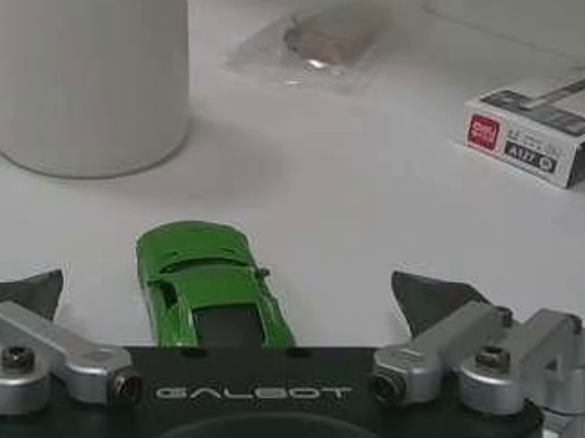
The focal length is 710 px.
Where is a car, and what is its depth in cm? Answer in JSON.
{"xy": [207, 286], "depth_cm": 20.3}
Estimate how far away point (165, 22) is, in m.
0.293
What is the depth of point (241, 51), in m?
0.453
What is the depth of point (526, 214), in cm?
29.4
